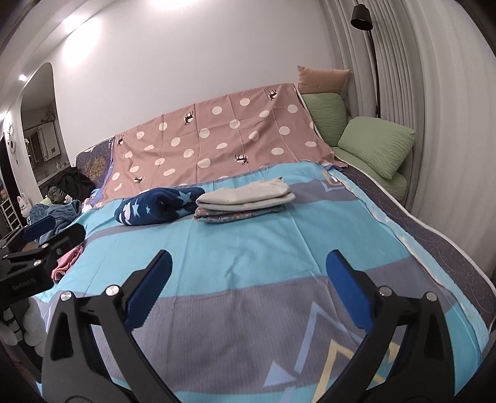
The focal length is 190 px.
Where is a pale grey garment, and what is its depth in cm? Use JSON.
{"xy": [288, 197], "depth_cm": 43.6}
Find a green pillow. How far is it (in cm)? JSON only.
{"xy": [383, 143], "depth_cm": 73.2}
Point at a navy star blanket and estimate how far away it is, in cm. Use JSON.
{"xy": [159, 205], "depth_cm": 46.9}
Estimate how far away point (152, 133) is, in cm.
118.4
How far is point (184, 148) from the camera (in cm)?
111.8
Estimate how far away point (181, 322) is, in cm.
22.1
